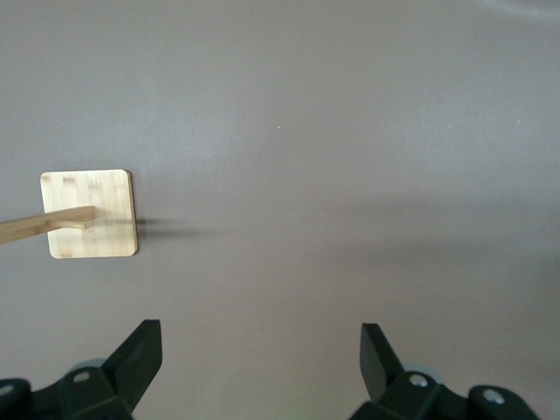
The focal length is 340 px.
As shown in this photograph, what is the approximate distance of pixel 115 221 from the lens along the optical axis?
0.62m

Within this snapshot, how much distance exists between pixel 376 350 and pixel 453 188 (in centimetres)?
58.0

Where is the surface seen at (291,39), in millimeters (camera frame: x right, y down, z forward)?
(16, -302, 586)

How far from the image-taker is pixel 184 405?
0.68 metres

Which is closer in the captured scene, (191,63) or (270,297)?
(191,63)

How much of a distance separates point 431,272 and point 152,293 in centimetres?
53.5

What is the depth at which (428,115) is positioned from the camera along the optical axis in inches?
23.84

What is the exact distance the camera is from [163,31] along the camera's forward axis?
22.94 inches

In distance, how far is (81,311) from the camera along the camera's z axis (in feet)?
2.14

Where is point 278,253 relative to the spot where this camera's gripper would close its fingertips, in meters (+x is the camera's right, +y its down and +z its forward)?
(0.003, 0.012, 0.474)

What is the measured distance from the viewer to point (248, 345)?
66.2 cm

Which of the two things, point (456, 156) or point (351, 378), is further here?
point (351, 378)

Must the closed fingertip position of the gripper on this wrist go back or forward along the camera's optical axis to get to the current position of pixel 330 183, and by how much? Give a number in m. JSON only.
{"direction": "forward", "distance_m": 0.457}

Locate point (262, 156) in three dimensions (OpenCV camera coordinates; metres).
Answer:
(-0.037, -0.104, 0.613)

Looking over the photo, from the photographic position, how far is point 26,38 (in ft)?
1.91

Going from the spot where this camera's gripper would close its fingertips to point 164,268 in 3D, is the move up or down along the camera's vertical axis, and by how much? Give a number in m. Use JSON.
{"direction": "down", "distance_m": 0.041}

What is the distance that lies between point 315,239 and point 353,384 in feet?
1.01

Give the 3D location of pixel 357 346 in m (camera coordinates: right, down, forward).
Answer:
(0.147, 0.260, 0.664)

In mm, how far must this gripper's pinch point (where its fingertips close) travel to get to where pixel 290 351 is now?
542

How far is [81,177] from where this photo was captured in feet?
1.99

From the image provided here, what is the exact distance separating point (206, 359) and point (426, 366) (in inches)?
17.18

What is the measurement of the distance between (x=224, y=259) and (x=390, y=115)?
0.40 meters

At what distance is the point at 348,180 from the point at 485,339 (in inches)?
16.47

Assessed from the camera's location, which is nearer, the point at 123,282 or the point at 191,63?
the point at 191,63

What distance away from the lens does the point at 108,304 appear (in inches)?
25.58
